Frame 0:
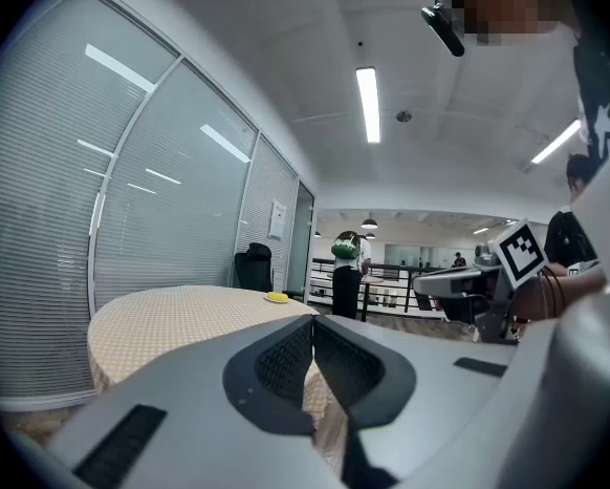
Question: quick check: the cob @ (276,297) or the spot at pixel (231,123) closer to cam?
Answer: the cob @ (276,297)

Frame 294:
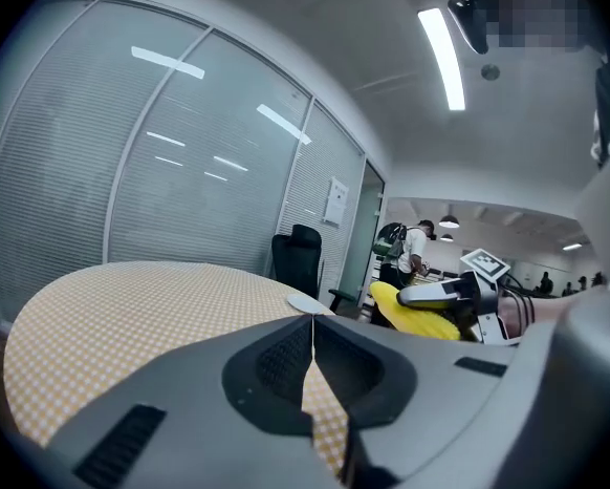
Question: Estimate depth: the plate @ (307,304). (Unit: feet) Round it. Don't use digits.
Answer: two feet

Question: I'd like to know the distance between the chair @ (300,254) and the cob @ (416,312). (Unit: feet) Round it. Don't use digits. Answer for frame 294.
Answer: four feet

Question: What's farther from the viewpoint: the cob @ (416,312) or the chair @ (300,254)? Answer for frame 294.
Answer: the chair

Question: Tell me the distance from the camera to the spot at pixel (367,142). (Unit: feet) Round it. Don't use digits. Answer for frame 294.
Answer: six feet

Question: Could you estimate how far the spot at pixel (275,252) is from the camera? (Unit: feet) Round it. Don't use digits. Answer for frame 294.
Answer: four feet

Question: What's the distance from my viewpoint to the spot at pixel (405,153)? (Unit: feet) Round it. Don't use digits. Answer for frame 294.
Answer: eight feet

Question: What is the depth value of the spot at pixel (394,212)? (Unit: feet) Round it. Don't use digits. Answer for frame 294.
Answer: ten feet

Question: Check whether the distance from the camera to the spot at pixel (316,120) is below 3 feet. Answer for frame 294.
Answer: no

